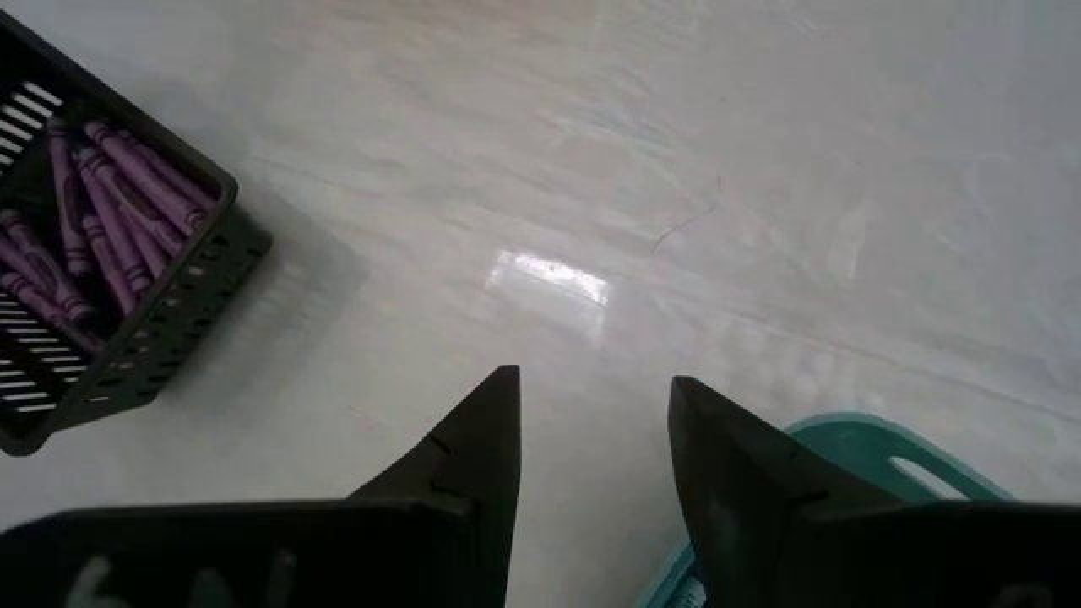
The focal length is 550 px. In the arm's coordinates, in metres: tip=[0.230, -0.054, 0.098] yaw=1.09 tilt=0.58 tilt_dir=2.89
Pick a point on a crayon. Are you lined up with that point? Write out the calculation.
Crayon: at (76, 252)
Spot straight below the gripper: (613, 409)
Error right in the picture ≈ -0.231 m
Error up in the picture ≈ 0.066 m
Picture right, in the arm's axes = (cos(yaw), sin(yaw)) = (cos(1.09), sin(1.09)) = (0.462, 0.887)
Picture up, in the arm's axes = (-sin(yaw), cos(yaw)) = (-0.887, 0.462)
Move = error right * picture right + error up * picture up = -0.231 * (0.462, 0.887) + 0.066 * (-0.887, 0.462) = (-0.165, -0.174) m
Target = tip + move = (0.230, -0.054) + (-0.165, -0.174) = (0.065, -0.228) m
Length of the move = sqrt((-0.165)^2 + (-0.174)^2) = 0.240 m
Lined up (within 0.02 m)? 0.240 >= 0.02, so no
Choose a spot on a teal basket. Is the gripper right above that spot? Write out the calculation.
Teal basket: at (857, 439)
Spot straight below the gripper: (613, 409)
Error right in the picture ≈ 0.069 m
Error up in the picture ≈ -0.009 m
Picture right, in the arm's axes = (cos(yaw), sin(yaw)) = (cos(1.09), sin(1.09)) = (0.462, 0.887)
Picture up, in the arm's axes = (-sin(yaw), cos(yaw)) = (-0.887, 0.462)
Move = error right * picture right + error up * picture up = 0.069 * (0.462, 0.887) + (-0.009) * (-0.887, 0.462) = (0.040, 0.057) m
Target = tip + move = (0.230, -0.054) + (0.040, 0.057) = (0.270, 0.003) m
Length of the move = sqrt(0.040^2 + 0.057^2) = 0.070 m
Lined up (within 0.02 m)? 0.070 >= 0.02, so no
